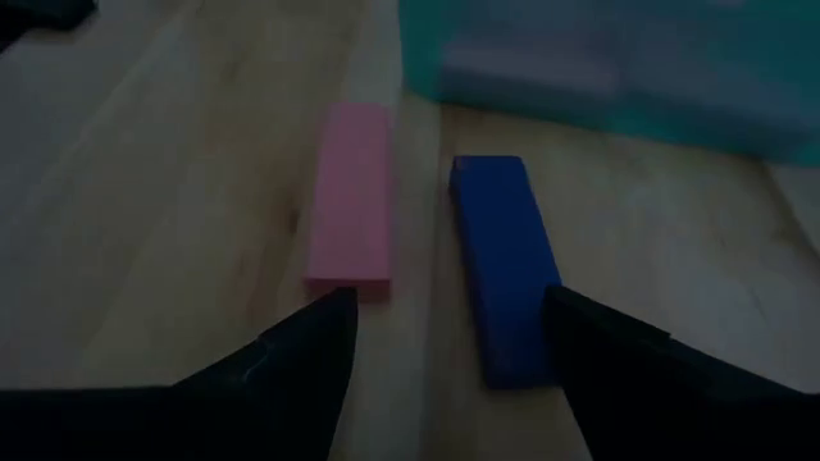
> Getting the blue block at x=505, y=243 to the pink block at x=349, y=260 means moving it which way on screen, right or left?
left
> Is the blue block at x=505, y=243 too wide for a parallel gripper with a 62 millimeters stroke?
no
